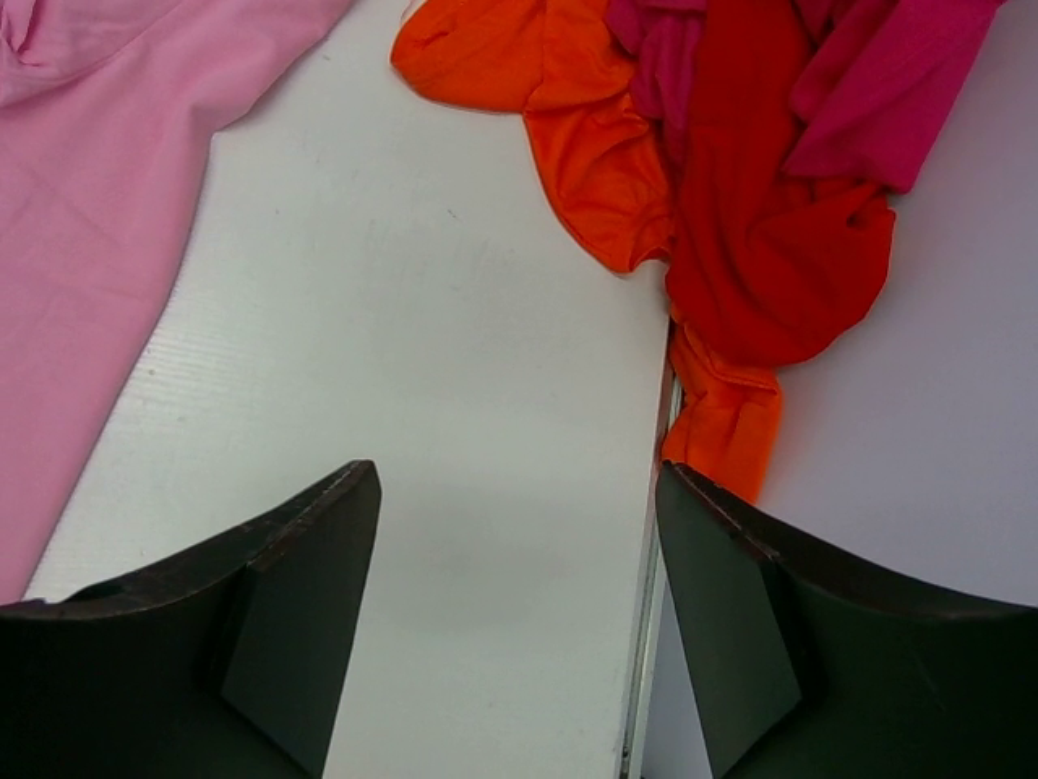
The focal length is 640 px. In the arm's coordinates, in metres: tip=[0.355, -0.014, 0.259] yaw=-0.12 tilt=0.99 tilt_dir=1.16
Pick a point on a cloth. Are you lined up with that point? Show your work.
Cloth: pixel (117, 88)
Where the gripper would land if lowered straight down: (347, 449)
Offset right in the picture ≈ -0.128 m
Offset up in the picture ≈ 0.198 m
Picture right, in the arm's axes = (cos(yaw), sin(yaw)) = (cos(-0.12), sin(-0.12)) = (0.993, -0.120)
Picture up, in the arm's axes = (-sin(yaw), cos(yaw)) = (0.120, 0.993)
Move = offset right × picture right + offset up × picture up = -0.128 × (0.993, -0.120) + 0.198 × (0.120, 0.993) = (-0.103, 0.212) m
Goal = tip + move = (0.355, -0.014) + (-0.103, 0.212) = (0.252, 0.198) m
Distance to move = √((-0.103)² + 0.212²) = 0.236 m
Lined up (within 0.02 m)? 0.236 ≥ 0.02, so no
